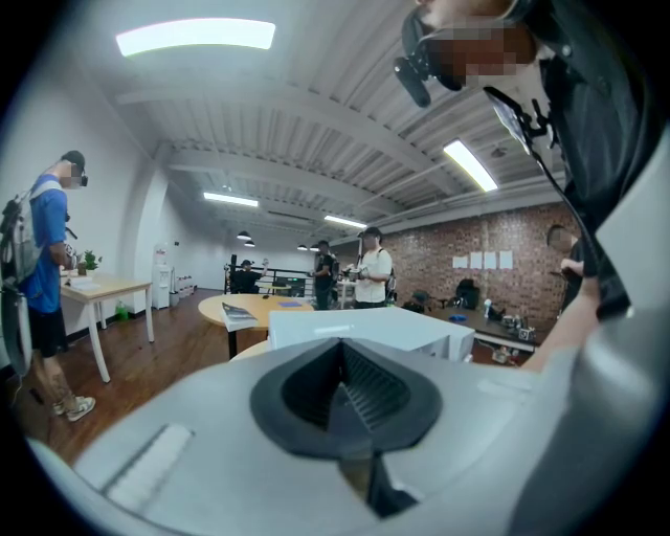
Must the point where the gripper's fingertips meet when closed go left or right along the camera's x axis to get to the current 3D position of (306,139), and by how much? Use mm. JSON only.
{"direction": "left", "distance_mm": 402}

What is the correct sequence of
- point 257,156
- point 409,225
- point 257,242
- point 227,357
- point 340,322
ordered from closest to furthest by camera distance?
point 340,322, point 227,357, point 257,156, point 409,225, point 257,242

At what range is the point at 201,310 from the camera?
870mm

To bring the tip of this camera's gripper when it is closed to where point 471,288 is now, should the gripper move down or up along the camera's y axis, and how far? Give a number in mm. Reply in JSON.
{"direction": "down", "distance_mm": 362}

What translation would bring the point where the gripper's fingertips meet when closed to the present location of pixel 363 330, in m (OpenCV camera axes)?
(0.050, 0.085, 0.193)

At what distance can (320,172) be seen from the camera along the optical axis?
258.2 cm

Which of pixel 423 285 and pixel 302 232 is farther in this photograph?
pixel 302 232

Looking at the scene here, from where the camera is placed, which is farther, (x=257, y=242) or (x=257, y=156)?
(x=257, y=242)

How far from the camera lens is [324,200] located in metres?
3.737

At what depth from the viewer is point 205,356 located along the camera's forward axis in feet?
4.316

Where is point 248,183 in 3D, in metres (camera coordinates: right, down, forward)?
(-1.882, -1.714, 2.967)

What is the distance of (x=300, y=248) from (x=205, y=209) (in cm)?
301.0

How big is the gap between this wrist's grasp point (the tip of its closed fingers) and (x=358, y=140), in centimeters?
234.0

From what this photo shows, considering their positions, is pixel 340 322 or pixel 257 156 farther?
pixel 257 156

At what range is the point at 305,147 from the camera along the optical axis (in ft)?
6.401

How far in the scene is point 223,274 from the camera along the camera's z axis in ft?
13.820

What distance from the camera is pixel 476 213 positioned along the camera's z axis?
2138mm

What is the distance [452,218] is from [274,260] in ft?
15.114

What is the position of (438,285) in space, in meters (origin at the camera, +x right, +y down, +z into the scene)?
(2.020, 0.451, 2.761)

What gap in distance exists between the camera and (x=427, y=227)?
10.179 feet

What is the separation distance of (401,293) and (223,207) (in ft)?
17.633

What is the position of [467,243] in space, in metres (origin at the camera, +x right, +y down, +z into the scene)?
(2.354, -0.339, 2.316)

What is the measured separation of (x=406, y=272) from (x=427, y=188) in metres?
1.884

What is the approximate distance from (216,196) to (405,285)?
14.443 feet

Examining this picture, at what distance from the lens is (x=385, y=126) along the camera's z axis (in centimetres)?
145.5

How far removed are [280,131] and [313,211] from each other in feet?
8.813

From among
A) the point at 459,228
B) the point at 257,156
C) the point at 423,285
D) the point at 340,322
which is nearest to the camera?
the point at 340,322
